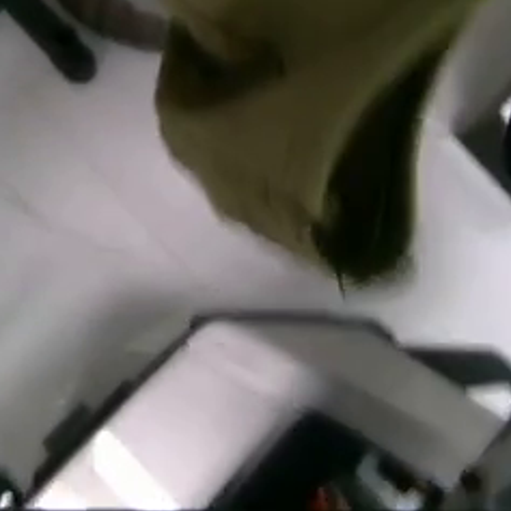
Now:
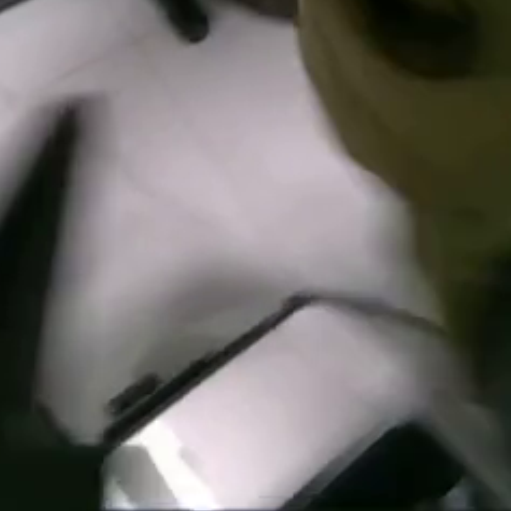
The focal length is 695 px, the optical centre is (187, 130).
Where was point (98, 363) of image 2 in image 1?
[33, 398]
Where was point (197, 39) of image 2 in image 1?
[85, 80]
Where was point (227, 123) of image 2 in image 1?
[125, 156]
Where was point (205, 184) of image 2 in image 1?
[112, 216]
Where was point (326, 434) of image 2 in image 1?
[235, 436]
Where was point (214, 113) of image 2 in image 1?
[111, 147]
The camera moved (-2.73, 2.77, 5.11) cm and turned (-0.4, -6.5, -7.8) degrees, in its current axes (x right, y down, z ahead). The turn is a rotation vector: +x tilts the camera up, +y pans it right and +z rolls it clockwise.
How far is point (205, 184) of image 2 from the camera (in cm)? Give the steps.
In image 1: (112, 216)
Lens distortion: small
With the camera's turn undone = (112, 216) rotated by (0.4, 6.5, 7.8) degrees = (180, 205)
Parallax in x = 180 - 205 = -25 px
Pixels from centre = 180 - 187 = -7 px
Depth = (focal length * move right - pixels from centre * move ahead) / parallax = (695 * (-2.73) - (-7) * 5.11) / (-25) = (-1897.35 - (-35.77)) / (-25) = -1861.58 / (-25) = 74.5 cm
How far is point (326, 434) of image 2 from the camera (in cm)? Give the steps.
In image 1: (235, 436)
Lens distortion: small
With the camera's turn undone = (235, 436) rotated by (0.4, 6.5, 7.8) degrees = (272, 443)
Parallax in x = 272 - 326 = -54 px
Pixels from centre = 272 - 187 = 85 px
Depth = (focal length * move right - pixels from centre * move ahead) / parallax = (695 * (-2.73) - 85 * 5.11) / (-54) = (-1897.35 - 434.35) / (-54) = -2331.7 / (-54) = 43.2 cm
